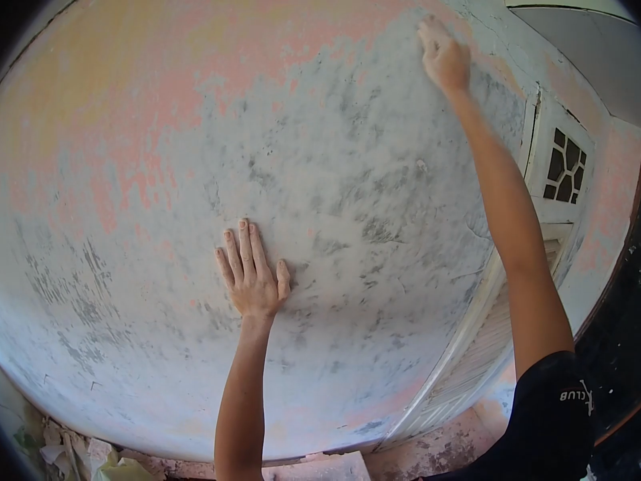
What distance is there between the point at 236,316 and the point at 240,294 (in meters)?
0.077

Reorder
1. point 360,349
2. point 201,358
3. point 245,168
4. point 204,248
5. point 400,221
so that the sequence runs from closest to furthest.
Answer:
point 245,168 → point 204,248 → point 400,221 → point 201,358 → point 360,349

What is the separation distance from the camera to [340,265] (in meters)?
0.434

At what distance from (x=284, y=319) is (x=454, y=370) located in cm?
86.3

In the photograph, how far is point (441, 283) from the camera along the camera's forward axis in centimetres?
53.2

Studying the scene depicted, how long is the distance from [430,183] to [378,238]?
5.46 inches

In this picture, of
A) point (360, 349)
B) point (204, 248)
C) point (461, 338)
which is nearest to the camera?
point (204, 248)

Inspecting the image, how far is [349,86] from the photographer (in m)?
0.296

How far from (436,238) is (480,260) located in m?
0.206

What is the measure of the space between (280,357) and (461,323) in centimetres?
55.9

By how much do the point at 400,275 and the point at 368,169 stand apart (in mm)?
234

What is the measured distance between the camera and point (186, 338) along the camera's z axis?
16.92 inches

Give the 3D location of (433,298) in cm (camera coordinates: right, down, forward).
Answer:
(27.7, 14.3, 54.9)

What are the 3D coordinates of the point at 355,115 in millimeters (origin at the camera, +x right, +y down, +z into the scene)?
(48, -180, 320)

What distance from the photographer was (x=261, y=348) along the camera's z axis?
1.196 feet

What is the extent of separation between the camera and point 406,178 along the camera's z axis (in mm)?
386

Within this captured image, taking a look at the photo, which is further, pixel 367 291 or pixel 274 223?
pixel 367 291

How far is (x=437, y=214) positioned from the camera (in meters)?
0.434

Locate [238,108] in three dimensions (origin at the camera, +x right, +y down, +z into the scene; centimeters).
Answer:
(-10.9, -17.3, 27.7)

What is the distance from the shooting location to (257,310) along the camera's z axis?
390 millimetres

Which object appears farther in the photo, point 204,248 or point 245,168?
point 204,248

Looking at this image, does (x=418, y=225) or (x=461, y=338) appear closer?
(x=418, y=225)

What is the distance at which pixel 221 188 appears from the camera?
321mm
